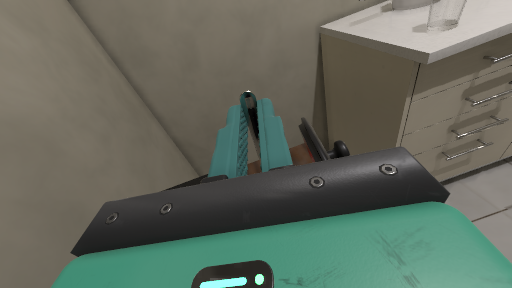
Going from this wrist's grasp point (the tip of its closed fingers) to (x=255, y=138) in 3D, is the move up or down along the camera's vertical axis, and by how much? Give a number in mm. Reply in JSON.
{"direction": "down", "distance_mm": 19}

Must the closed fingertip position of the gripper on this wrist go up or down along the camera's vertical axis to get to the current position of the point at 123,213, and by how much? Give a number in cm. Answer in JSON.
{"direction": "down", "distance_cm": 4.8}

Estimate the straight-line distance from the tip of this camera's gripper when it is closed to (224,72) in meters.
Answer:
0.962

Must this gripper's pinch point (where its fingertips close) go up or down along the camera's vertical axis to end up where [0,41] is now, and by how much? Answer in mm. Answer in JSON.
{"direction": "up", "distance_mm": 226}

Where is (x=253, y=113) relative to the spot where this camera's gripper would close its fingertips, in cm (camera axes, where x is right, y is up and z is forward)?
(0.1, 0.0, -0.2)

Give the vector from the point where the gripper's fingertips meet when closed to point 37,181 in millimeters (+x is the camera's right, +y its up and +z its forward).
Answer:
(-495, -109, 292)

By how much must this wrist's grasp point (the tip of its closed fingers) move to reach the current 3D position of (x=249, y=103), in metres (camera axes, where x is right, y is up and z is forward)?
(-0.002, 0.006, -0.007)

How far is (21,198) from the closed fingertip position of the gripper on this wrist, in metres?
0.565

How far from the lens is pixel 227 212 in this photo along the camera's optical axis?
5.9 centimetres

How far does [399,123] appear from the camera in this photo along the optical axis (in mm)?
697

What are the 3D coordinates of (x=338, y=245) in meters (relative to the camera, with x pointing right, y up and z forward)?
(0.019, -0.023, 0.044)

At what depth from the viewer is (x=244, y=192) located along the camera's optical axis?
0.207ft

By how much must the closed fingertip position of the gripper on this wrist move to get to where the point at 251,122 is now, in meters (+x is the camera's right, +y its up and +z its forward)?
(0.000, -0.007, 0.002)

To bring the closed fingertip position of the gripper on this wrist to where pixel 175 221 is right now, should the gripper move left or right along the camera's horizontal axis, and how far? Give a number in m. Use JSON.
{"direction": "left", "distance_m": 0.022}

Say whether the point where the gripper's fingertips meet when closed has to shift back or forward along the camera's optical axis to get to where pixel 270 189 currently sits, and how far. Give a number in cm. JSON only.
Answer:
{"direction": "back", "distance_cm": 8.9}

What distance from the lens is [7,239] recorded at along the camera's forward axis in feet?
1.192

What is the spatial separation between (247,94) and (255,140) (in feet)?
0.131

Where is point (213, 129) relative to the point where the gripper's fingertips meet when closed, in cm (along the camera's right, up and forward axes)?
(-26.4, 6.7, 106.8)
